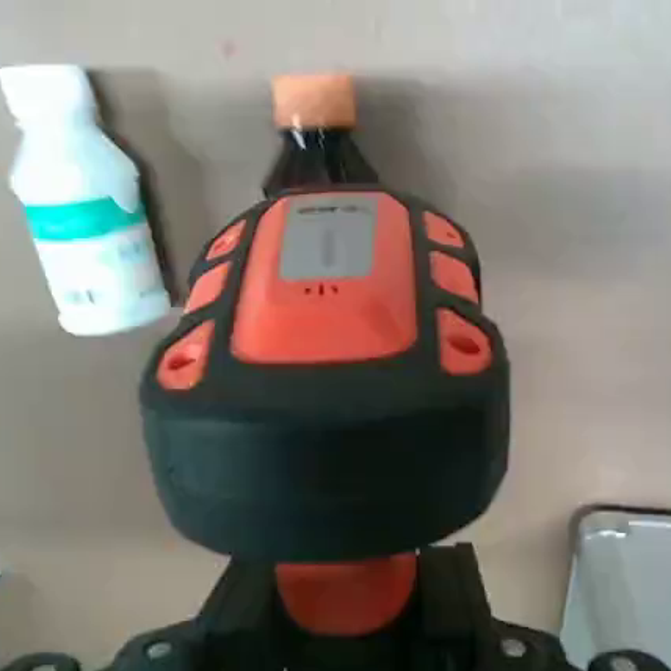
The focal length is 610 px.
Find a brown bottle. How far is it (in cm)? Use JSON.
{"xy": [314, 104], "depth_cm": 20.4}
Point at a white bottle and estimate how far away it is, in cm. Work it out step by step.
Location: (79, 204)
Opposite edges: (45, 64), (111, 330)
Apparent size = sqrt((111 - 45)^2 + (330 - 64)^2) = 274 px
Physical size ≈ 9.8 cm
Distance = focal length * physical size / apparent size = 610 * 9.8 / 274 = 21.8 cm
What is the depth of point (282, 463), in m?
0.075
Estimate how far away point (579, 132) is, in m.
0.229
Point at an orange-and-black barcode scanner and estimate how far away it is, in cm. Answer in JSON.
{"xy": [326, 377], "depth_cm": 8.0}
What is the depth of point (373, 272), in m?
0.099
